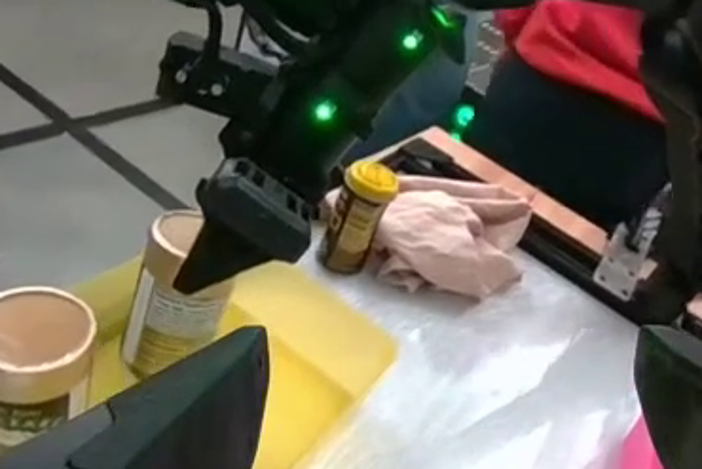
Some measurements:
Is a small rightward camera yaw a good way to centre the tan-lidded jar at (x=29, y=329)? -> no
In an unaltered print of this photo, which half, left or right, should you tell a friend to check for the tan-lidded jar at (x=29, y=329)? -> left
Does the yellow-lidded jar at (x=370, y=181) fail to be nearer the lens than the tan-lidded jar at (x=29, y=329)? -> yes
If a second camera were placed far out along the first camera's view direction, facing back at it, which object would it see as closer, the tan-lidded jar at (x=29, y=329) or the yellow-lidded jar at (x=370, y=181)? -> the yellow-lidded jar
